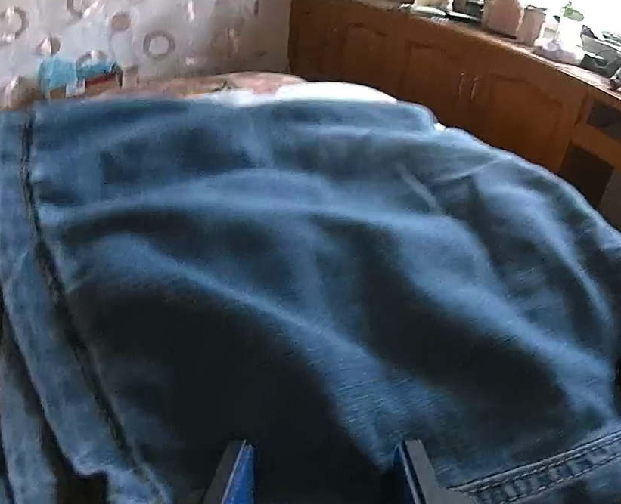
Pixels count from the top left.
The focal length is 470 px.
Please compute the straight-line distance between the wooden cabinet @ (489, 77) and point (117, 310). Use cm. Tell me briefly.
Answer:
Somewhere around 143.2 cm.
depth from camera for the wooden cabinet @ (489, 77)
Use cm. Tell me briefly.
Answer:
Approximately 129.6 cm.
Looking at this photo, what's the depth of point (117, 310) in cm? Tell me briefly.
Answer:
About 12.9 cm.
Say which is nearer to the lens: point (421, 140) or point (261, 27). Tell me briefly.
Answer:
Looks like point (421, 140).
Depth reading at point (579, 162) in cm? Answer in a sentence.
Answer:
It's roughly 115.2 cm from the lens.
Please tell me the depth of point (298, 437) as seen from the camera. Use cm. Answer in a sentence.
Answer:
Point (298, 437) sits about 11.0 cm away.
